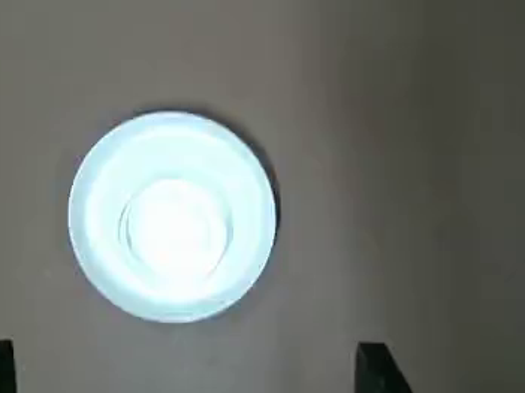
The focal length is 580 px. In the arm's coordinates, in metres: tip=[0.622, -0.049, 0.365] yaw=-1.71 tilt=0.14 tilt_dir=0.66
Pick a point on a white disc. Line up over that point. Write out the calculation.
White disc: pixel (172, 208)
Where the gripper would land: (257, 208)
Offset right in the picture ≈ -0.077 m
Offset up in the picture ≈ -0.001 m
Picture right, in the arm's axes = (cos(yaw), sin(yaw)) = (cos(-1.71), sin(-1.71)) = (-0.139, -0.990)
Picture up, in the arm's axes = (-sin(yaw), cos(yaw)) = (0.990, -0.139)
Move = offset right × picture right + offset up × picture up = -0.077 × (-0.139, -0.990) + (-0.001) × (0.990, -0.139) = (0.010, 0.076) m
Goal = tip + move = (0.622, -0.049) + (0.010, 0.076) = (0.632, 0.027) m
Distance to move = √(0.010² + 0.076²) = 0.077 m
Lined up already (within 0.02 m)? 0.077 ≥ 0.02, so no
